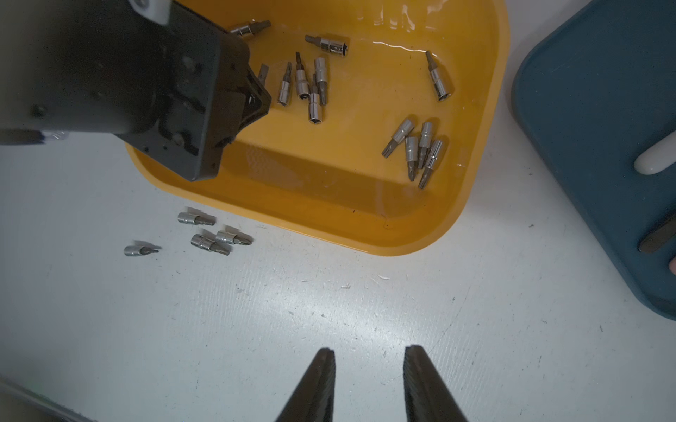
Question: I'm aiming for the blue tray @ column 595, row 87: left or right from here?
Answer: I'm going with right.

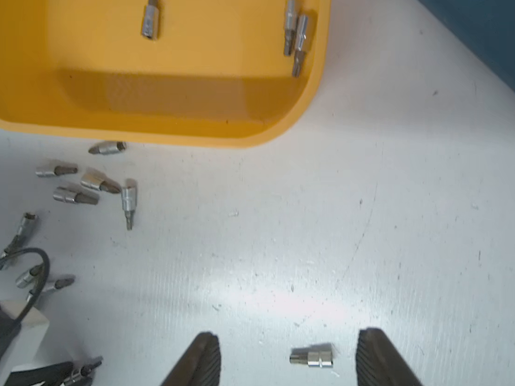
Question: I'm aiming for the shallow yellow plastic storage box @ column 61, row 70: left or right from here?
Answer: I'm going with left.

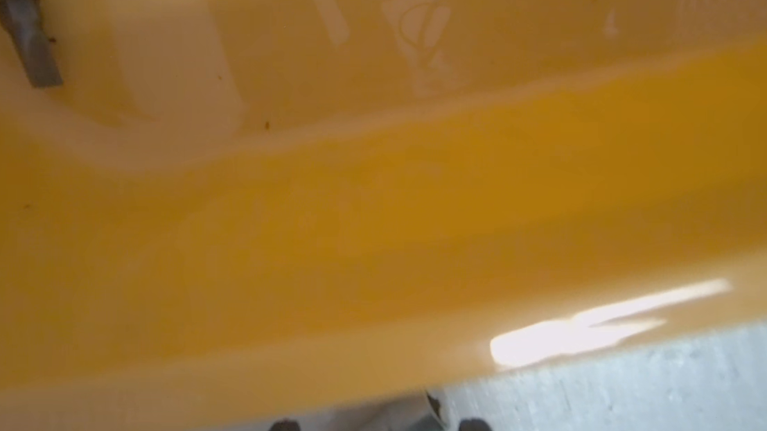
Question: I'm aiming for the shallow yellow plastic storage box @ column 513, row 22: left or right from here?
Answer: I'm going with right.

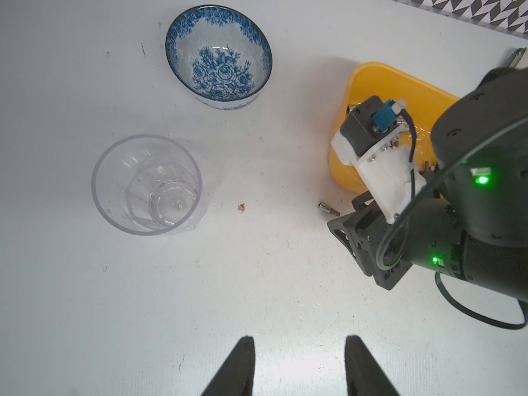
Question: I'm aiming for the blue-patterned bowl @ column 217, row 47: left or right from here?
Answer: I'm going with left.

